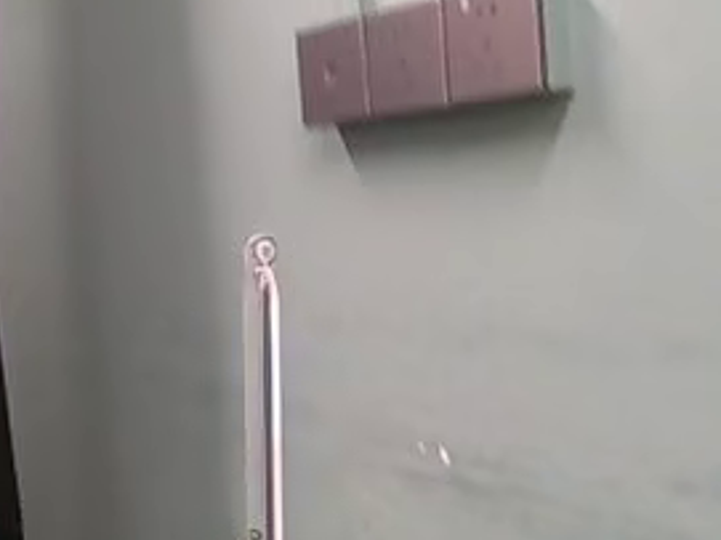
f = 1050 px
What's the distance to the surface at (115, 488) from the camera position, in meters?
1.3 m
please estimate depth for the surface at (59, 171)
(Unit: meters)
1.4 m
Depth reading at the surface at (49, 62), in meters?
1.4 m
